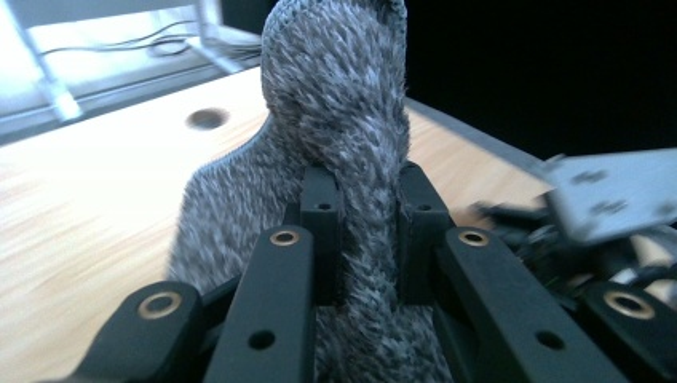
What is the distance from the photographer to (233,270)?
114mm

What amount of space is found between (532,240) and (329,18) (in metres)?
0.194

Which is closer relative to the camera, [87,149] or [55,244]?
[55,244]

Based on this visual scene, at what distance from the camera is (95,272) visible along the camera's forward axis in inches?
11.41

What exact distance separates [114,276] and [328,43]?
0.952 ft

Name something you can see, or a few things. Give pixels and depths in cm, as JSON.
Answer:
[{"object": "grey fuzzy cloth", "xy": [336, 104], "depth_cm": 9.7}]

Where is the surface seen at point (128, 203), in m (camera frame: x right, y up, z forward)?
(-0.211, -0.012, 0.346)

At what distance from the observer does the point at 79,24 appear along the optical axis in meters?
1.519

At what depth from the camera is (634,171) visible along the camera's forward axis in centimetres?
16.1

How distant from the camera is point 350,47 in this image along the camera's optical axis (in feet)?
0.315

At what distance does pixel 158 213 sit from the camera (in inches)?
13.44

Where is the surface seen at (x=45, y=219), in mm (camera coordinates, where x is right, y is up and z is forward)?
(-275, -26, 322)

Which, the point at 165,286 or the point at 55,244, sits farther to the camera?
the point at 55,244

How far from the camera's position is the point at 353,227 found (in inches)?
3.64

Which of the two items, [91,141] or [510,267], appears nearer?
[510,267]

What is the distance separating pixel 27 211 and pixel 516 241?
42.3 centimetres

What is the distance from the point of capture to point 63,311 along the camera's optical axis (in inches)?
10.39

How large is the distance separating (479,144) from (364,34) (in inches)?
17.38
